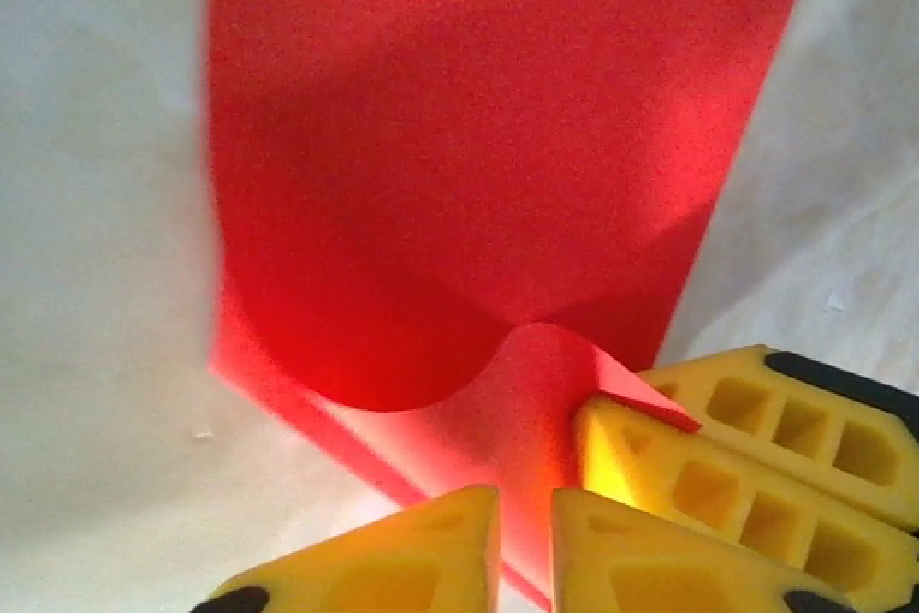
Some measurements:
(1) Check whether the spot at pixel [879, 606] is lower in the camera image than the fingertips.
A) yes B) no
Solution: A
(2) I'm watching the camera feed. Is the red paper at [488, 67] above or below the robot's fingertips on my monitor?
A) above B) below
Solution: A
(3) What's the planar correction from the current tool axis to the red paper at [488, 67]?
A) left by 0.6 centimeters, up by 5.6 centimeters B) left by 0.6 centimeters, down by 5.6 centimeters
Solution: A
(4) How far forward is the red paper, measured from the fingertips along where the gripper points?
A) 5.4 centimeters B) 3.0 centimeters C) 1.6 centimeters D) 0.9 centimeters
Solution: B
